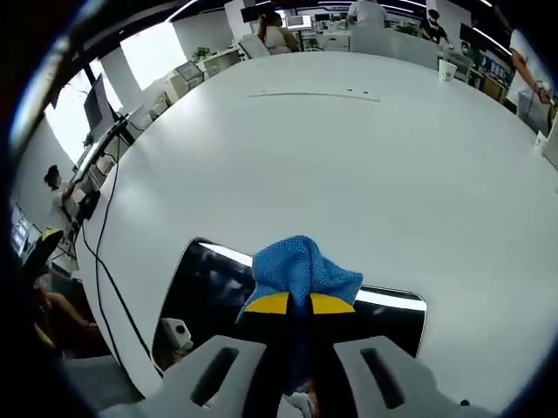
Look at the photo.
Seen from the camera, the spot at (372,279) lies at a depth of 13 centimeters.
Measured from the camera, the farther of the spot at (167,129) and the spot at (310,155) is the spot at (167,129).
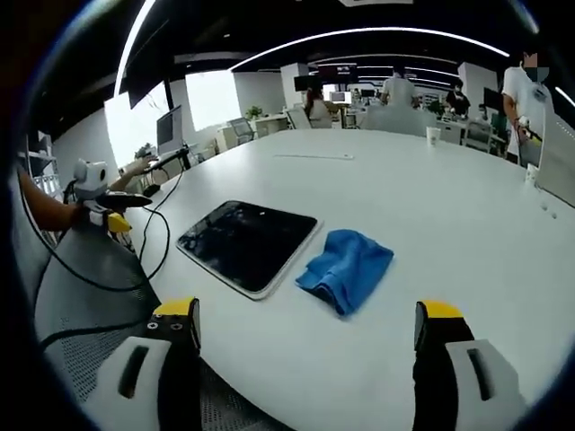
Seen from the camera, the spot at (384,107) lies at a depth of 93 centimeters.
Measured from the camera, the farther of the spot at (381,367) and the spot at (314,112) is the spot at (314,112).
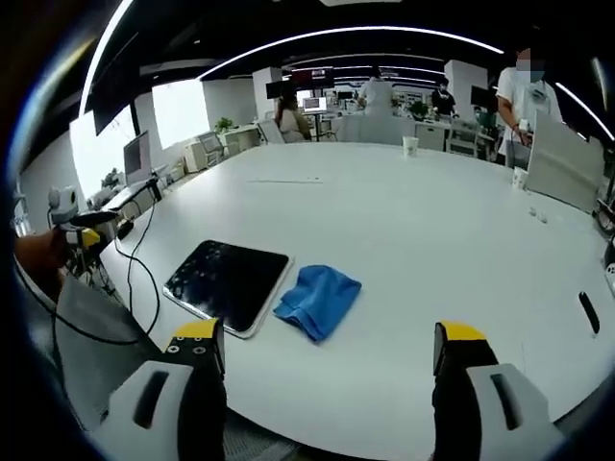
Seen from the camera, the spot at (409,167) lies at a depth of 68 centimeters.
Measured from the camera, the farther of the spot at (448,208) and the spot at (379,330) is the spot at (448,208).
